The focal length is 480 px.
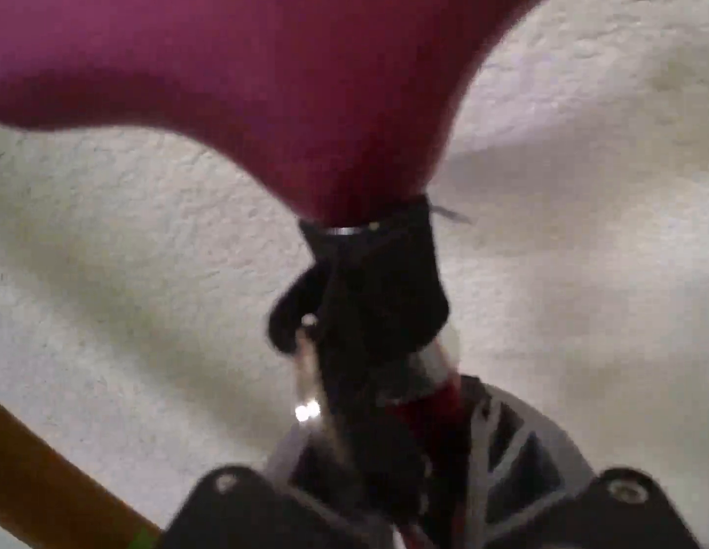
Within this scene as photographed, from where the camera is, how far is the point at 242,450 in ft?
0.82

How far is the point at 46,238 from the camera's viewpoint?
159 mm

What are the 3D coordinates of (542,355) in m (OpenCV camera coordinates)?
(0.074, 0.033, 0.182)

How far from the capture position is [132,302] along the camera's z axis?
0.18 m

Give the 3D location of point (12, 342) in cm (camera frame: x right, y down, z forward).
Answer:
(-14.8, 2.9, 20.3)

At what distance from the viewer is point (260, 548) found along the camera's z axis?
0.07 metres

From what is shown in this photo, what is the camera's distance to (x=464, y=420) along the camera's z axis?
0.10 metres

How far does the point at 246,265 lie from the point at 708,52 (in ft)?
0.48

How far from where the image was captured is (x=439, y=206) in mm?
138

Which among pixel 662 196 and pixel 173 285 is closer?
pixel 662 196

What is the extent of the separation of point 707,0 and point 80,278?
206 millimetres

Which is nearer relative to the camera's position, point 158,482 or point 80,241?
point 80,241

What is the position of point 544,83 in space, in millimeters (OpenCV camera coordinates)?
(46, -47, 110)

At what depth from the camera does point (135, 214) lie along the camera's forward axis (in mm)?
150

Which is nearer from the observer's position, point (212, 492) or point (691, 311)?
point (212, 492)

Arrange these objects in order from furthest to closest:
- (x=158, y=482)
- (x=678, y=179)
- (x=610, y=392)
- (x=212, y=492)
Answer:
(x=158, y=482)
(x=610, y=392)
(x=678, y=179)
(x=212, y=492)

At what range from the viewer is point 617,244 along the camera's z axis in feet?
0.46

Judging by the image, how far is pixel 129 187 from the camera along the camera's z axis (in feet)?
0.47

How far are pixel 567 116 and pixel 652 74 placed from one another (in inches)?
0.91

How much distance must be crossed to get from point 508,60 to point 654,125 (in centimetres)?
4.5

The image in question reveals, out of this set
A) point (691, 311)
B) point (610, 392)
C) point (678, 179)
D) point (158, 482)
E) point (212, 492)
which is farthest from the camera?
point (158, 482)

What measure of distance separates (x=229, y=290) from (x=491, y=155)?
0.10 m

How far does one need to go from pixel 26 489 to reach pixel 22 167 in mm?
100
